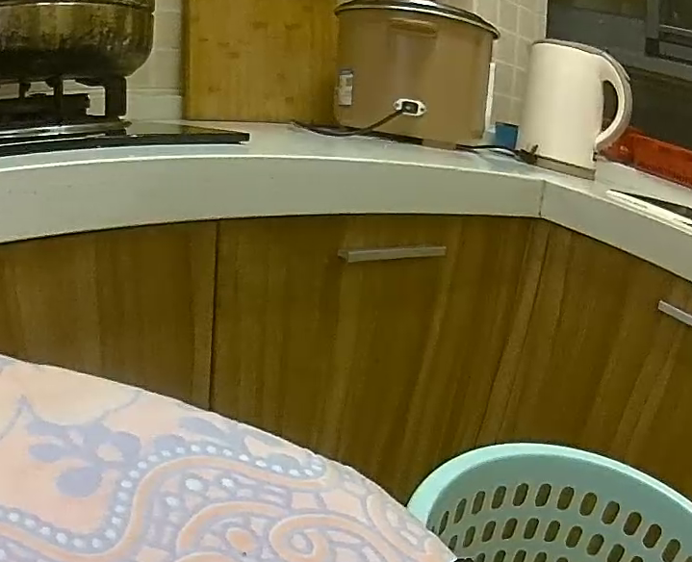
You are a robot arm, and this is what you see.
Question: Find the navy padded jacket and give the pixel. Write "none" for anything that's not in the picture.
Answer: none

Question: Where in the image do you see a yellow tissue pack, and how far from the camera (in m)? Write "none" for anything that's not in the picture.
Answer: none

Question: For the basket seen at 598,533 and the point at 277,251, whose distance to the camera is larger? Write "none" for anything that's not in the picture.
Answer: point at 277,251

